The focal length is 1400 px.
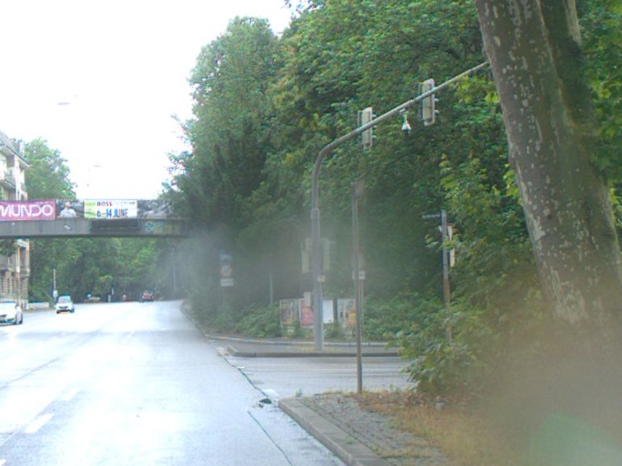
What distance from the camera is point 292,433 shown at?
16.4 m

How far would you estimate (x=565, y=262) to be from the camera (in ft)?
64.7

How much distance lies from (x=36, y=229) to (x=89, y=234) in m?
2.72

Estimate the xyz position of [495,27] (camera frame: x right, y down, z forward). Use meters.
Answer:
(2.59, -2.77, 20.30)

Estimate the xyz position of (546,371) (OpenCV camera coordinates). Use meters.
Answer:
(3.21, 1.83, 19.60)

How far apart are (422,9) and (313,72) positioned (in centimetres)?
625

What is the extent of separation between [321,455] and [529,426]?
228cm

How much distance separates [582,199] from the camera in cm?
1993

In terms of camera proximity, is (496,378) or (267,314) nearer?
(496,378)

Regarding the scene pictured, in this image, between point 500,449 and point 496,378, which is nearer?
point 500,449

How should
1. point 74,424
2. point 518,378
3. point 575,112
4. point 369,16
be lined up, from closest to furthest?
point 74,424, point 518,378, point 575,112, point 369,16

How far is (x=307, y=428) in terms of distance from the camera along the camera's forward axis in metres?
17.0

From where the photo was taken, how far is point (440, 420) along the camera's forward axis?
1631 cm

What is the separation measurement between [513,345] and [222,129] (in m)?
48.3

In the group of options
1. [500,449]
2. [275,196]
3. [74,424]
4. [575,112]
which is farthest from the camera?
[275,196]

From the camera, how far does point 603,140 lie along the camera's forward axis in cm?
2064

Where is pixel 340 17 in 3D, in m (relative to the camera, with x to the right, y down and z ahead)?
(1.13, -8.27, 57.13)

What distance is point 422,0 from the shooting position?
5147 cm

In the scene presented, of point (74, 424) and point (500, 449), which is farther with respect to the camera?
point (74, 424)

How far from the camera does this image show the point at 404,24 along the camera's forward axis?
5145 cm

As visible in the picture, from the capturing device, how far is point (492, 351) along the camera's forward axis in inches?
825

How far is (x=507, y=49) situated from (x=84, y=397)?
874 centimetres

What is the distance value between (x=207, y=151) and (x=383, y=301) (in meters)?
15.9
